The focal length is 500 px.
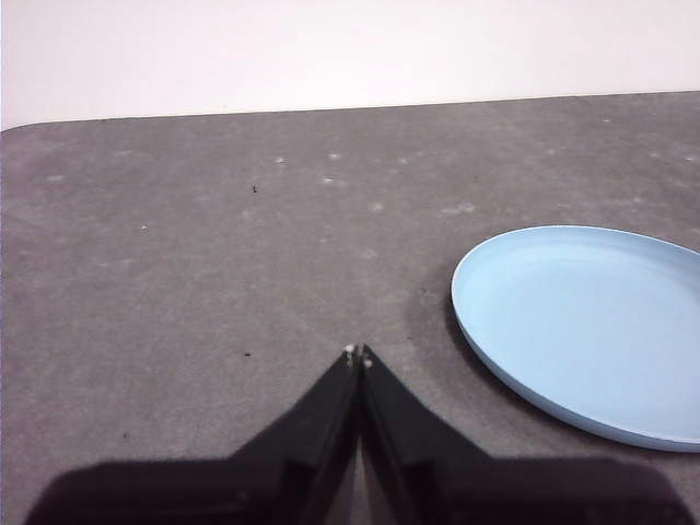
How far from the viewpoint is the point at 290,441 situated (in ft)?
0.275

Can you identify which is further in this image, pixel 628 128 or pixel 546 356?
pixel 628 128

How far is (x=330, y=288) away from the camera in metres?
0.358

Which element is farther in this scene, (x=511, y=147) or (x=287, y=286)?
(x=511, y=147)

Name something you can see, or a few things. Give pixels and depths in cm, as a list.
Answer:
- plate (592,328): 31.6 cm

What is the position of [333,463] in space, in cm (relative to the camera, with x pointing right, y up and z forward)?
(-0.4, -3.5, 8.8)

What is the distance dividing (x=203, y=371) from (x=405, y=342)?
12.1 cm

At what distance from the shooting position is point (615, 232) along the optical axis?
1.254 feet

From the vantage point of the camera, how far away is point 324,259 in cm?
39.0

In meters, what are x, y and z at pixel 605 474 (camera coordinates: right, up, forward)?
(0.027, -0.023, 0.055)

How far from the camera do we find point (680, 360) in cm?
29.2

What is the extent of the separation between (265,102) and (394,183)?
30.8cm

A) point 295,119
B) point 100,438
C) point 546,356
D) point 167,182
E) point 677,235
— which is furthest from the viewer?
point 295,119

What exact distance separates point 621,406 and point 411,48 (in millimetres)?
607

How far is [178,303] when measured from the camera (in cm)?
34.1

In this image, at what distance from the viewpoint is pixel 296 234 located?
42.5 centimetres

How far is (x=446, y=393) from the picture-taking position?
275 millimetres

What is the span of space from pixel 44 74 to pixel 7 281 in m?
0.424
